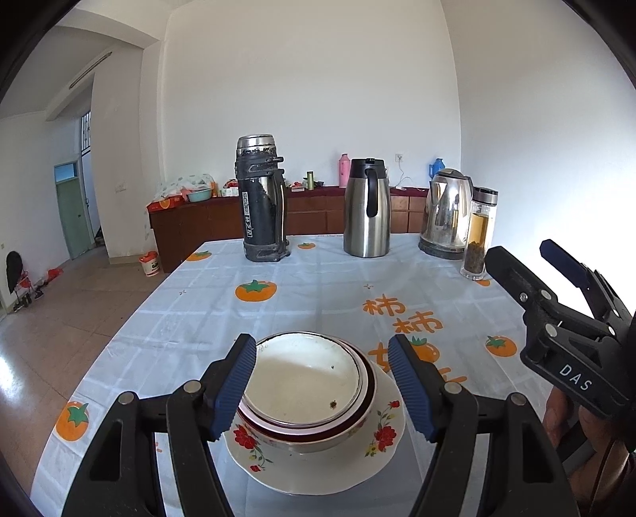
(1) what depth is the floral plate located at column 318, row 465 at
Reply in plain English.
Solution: I'd say 0.164 m.
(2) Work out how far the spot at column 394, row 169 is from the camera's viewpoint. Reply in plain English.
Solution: 2.415 m or so.
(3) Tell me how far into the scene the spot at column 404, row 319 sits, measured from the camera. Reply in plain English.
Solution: Approximately 0.396 m.
